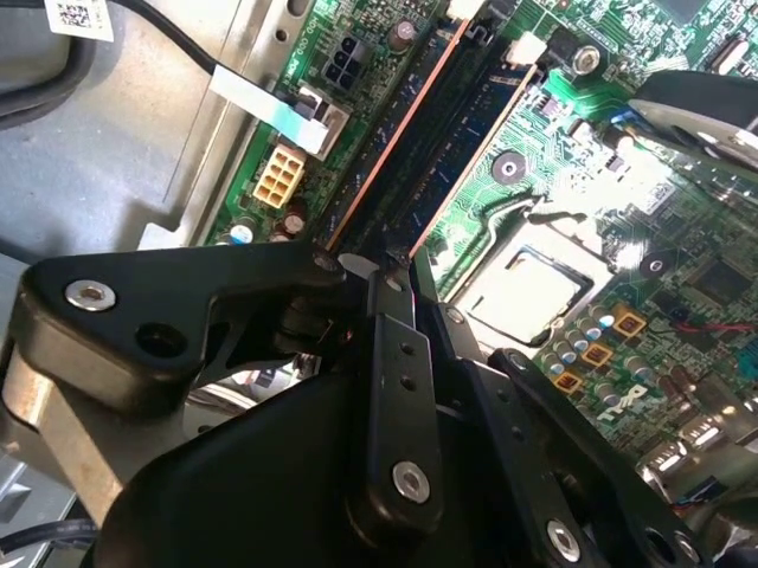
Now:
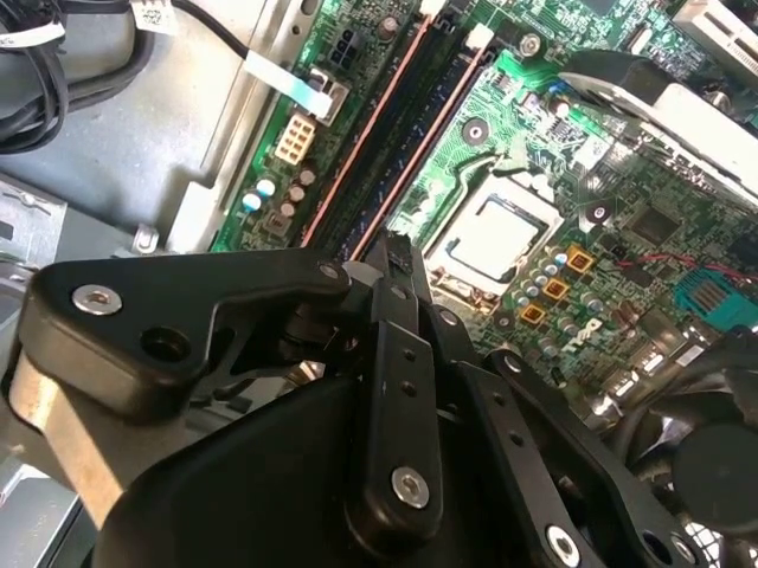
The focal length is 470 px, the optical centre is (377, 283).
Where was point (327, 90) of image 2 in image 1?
[320, 115]
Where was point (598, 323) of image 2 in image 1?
[643, 390]
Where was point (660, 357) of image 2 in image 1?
[715, 431]
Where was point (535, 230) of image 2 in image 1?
[577, 287]
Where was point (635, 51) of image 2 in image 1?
[723, 70]
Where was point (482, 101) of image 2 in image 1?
[520, 130]
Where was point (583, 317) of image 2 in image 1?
[625, 383]
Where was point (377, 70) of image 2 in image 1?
[386, 89]
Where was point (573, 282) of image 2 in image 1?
[617, 344]
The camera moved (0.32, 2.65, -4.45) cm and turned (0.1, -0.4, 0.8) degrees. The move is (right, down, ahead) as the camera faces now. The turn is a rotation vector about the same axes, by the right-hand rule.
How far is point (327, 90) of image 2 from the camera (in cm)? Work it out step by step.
Match in image 1: (320, 115)
Lens distortion: small
Corrected for the turn = (320, 115) rotated by (-0.1, 0.4, -0.8) degrees = (321, 117)
Disparity in y = 117 - 90 = 27 px
Pixels from centre = 117 - 283 = -166 px
Depth = (focal length * move down - pixels from centre * move ahead) / disparity = (470 * 2.65 - (-166) * (-4.45)) / 27 = (1245.5 - 738.7) / 27 = 506.8 / 27 = 18.8 cm
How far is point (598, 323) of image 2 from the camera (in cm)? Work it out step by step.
Match in image 1: (643, 390)
Lens distortion: small
Corrected for the turn = (643, 390) rotated by (-0.1, 0.4, -0.8) degrees = (649, 388)
Disparity in y = 388 - 323 = 65 px
Pixels from centre = 388 - 283 = 105 px
Depth = (focal length * move down - pixels from centre * move ahead) / disparity = (470 * 2.65 - 105 * (-4.45)) / 65 = (1245.5 - (-467.25)) / 65 = 1712.75 / 65 = 26.4 cm
